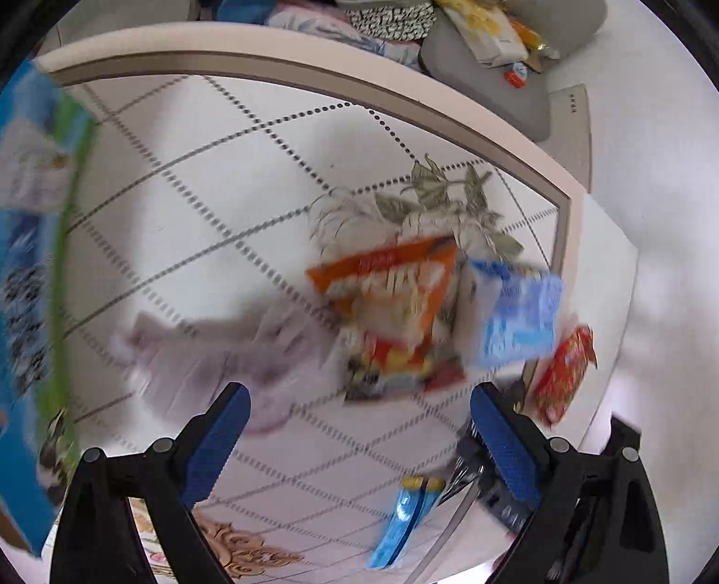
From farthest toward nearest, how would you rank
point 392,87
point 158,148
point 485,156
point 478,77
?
point 478,77 → point 485,156 → point 392,87 → point 158,148

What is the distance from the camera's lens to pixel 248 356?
0.149 metres

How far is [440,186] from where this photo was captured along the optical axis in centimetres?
17.1

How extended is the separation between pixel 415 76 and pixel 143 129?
0.566 feet

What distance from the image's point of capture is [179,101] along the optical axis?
112 mm

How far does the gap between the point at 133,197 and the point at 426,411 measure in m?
0.239

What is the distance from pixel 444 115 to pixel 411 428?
0.227 metres

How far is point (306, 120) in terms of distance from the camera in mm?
138

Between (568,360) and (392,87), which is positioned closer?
(392,87)

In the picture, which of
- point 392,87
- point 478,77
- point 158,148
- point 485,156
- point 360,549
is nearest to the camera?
point 158,148

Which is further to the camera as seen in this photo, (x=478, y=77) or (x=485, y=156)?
(x=478, y=77)

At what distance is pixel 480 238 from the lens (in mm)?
188

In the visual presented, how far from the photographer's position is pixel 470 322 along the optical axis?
17.5cm

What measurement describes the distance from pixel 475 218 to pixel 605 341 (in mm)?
323

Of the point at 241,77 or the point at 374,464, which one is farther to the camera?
the point at 374,464

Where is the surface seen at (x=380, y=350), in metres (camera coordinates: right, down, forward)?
(0.010, 0.027, 0.132)

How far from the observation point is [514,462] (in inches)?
2.72

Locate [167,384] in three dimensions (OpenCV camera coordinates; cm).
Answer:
(-11.4, 5.4, 13.6)

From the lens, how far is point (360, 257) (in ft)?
0.452

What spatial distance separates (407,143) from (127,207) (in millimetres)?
168

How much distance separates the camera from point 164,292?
13.0 cm

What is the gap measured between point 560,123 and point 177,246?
0.841m

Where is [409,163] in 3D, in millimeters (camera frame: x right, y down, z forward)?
(30, -79, 162)
